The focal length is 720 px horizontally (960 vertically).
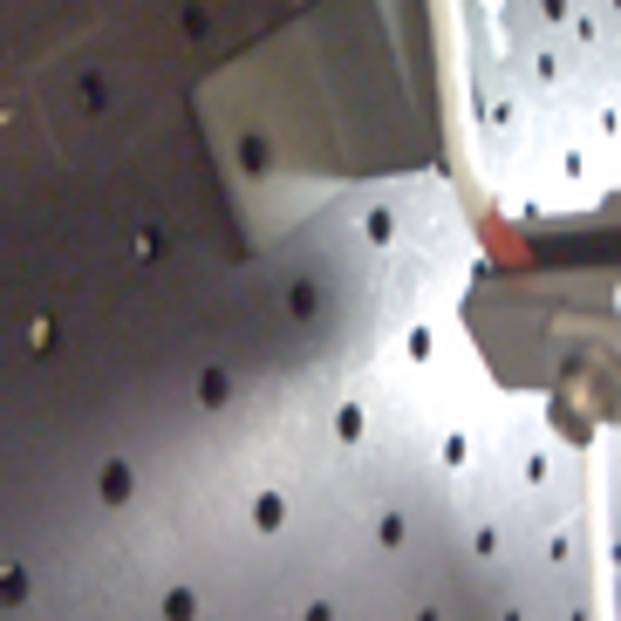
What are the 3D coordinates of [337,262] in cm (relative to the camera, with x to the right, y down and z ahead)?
(0.6, -0.8, 16.2)

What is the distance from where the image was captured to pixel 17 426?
124mm

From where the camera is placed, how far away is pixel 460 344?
185mm

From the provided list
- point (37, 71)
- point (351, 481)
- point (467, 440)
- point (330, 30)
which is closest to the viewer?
point (37, 71)

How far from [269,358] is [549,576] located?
0.116 m

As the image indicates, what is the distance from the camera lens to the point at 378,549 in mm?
172

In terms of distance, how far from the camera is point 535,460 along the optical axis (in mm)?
210

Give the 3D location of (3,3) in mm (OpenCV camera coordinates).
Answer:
(-56, -42, 119)

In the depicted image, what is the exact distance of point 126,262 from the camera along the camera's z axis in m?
0.135

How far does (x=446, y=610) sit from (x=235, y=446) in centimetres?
7.6

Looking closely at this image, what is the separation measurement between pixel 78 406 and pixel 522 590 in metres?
0.140

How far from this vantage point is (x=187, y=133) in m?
0.141

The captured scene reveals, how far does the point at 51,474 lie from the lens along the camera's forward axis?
0.127 meters

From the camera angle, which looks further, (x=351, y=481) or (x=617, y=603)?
(x=617, y=603)

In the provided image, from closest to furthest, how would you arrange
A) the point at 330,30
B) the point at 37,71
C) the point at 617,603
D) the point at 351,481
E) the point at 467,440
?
the point at 37,71, the point at 330,30, the point at 351,481, the point at 467,440, the point at 617,603

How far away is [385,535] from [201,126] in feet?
0.301

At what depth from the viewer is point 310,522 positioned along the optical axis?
160 mm

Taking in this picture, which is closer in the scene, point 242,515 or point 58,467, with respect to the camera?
point 58,467

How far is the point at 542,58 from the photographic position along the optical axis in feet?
0.677

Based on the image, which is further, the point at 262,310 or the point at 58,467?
the point at 262,310

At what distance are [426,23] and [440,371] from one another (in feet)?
0.234

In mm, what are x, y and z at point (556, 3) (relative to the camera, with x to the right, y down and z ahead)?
(78, -74, 213)

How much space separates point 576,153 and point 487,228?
9.7 cm
